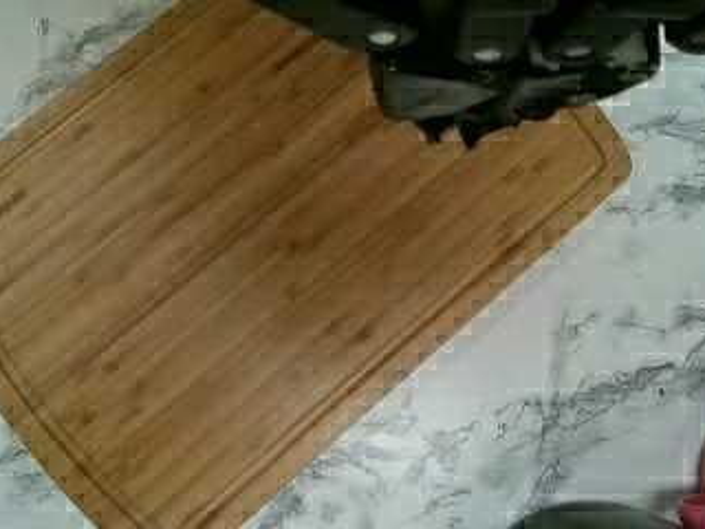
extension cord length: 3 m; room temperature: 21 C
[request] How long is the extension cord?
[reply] The extension cord is 3 m long.
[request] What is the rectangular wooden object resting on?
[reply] It is resting on a white surface with grey marbling.
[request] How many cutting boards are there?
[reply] Just one.
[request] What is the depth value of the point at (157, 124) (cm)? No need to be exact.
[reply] 46 cm
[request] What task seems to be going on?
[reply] The gripper seems to be moving over an empty board, but the exact task isn't clear.
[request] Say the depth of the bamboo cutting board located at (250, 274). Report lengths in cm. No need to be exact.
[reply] 44 cm
